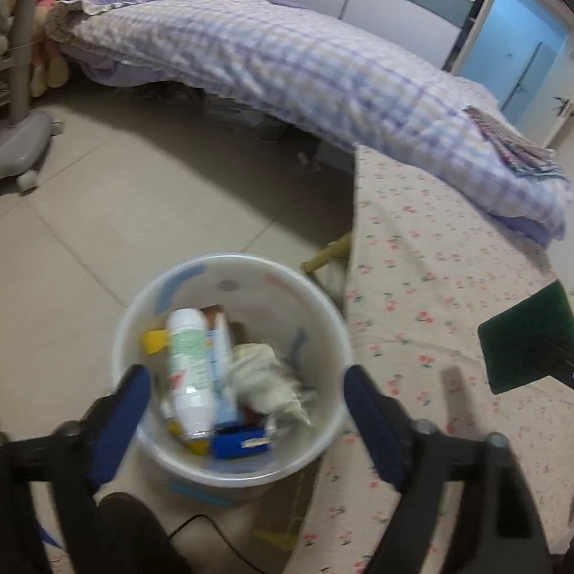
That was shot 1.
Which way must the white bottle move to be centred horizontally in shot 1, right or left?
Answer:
right
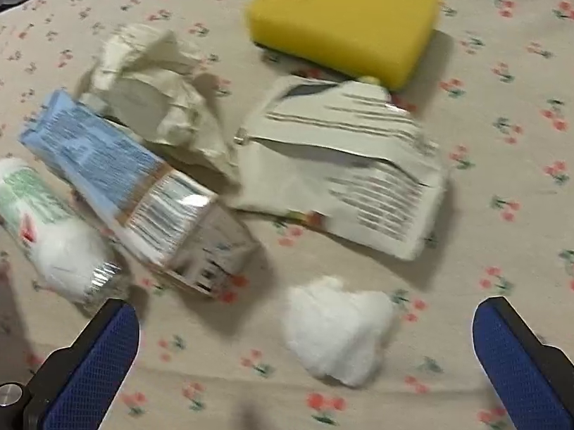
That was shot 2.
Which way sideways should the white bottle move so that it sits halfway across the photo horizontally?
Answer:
right
